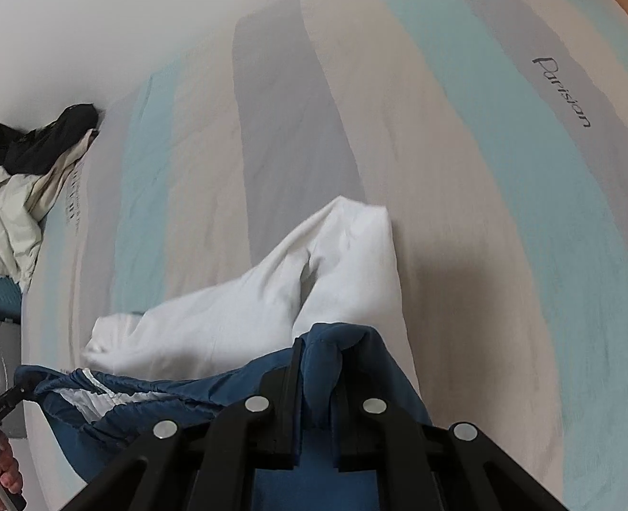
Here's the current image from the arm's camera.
Q: Along the viewing direction, how far away is the point at column 480, row 149? [millimetres] A rough figure will do.
A: 282 mm
Q: Work out which of the point at column 376, row 133 and the point at column 83, row 280 is closer to the camera.
A: The point at column 376, row 133
Q: Where along the depth axis is the point at column 304, row 227, counting from the camera? [millimetres] A rough figure will do.
A: 264 mm
Q: camera to the point at column 499, row 78 distance pls
[millimetres] A rough figure will do.
A: 292 mm
Q: Estimate how far the point at column 499, row 78 lies from the point at column 83, row 280 in the physical scene. [millimetres] A rough figure will do.
A: 807 mm
Q: What's the z-distance of the point at column 526, row 193 from the camera? [millimetres] A rough figure will do.
A: 253 mm
Q: Checking: how far is the point at column 184, row 101 from my camera right now? [millimetres] A rough figure will do.
A: 474 mm
